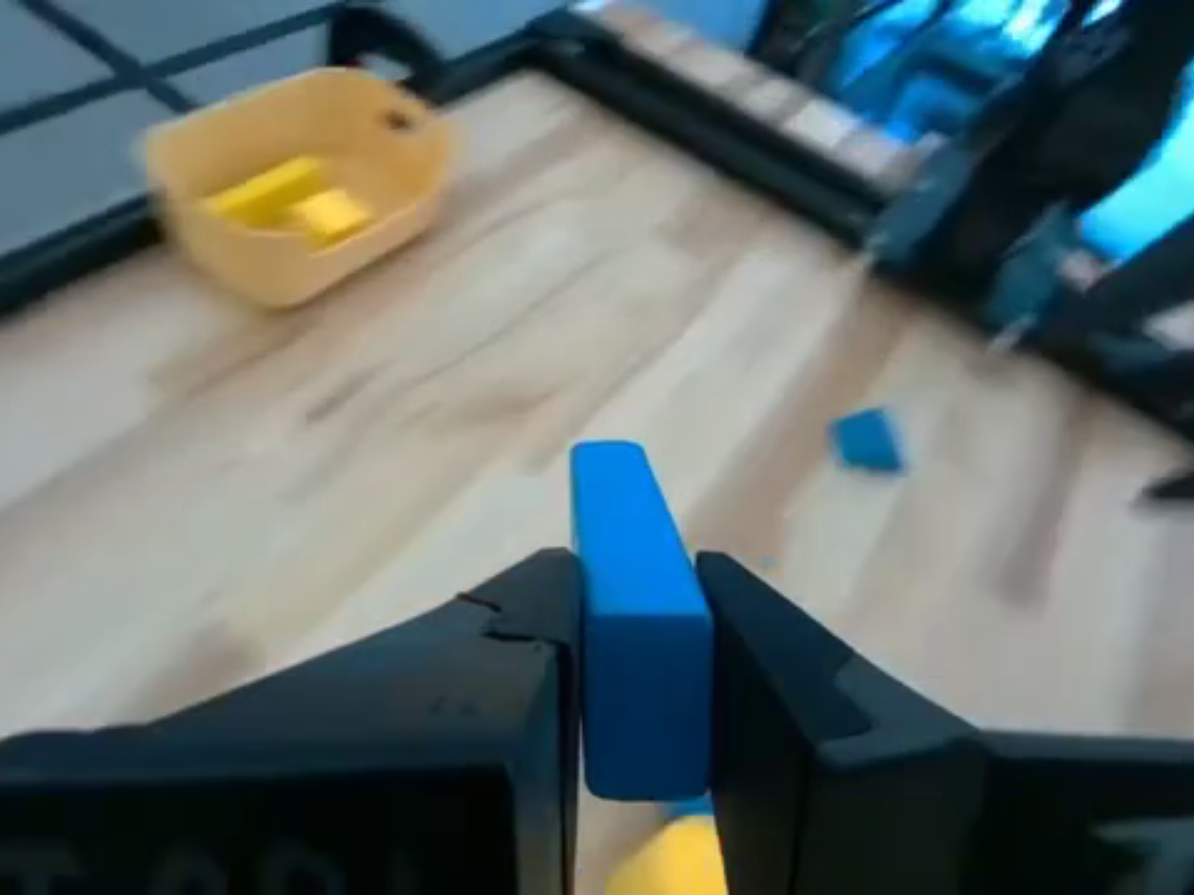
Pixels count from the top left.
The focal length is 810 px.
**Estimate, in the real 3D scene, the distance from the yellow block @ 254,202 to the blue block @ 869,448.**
36.4 centimetres

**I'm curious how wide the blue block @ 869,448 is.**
3.2 centimetres

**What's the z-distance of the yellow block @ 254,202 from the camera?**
43.7 centimetres

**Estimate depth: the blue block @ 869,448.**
44.8 centimetres

